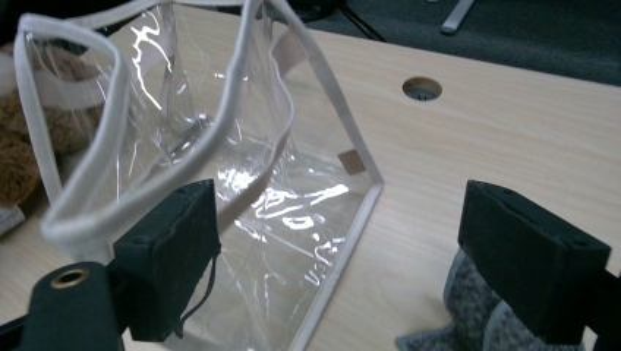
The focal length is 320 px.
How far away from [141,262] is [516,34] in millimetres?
1876

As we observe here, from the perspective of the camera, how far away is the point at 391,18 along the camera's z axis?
167.9 centimetres

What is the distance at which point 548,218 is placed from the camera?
7.1 cm

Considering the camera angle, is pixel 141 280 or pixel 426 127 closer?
pixel 141 280

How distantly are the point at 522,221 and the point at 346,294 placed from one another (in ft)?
0.70

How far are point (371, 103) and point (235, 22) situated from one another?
1.034ft

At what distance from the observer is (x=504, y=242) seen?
0.08 m

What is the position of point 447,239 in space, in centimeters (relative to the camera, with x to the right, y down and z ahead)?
(12.4, 5.8, 28.7)

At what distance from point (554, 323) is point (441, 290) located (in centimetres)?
21.4

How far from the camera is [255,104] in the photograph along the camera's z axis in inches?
16.34

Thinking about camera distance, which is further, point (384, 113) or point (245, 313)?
point (384, 113)

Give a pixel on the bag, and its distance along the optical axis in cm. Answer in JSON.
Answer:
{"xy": [183, 132], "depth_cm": 40.2}

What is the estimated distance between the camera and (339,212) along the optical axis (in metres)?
0.31

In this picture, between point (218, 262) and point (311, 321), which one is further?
point (218, 262)

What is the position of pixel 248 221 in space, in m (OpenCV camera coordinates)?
(-0.061, 0.046, 0.317)

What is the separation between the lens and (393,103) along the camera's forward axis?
15.70 inches

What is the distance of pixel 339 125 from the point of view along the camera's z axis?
0.38 metres

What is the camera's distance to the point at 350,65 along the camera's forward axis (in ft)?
1.49
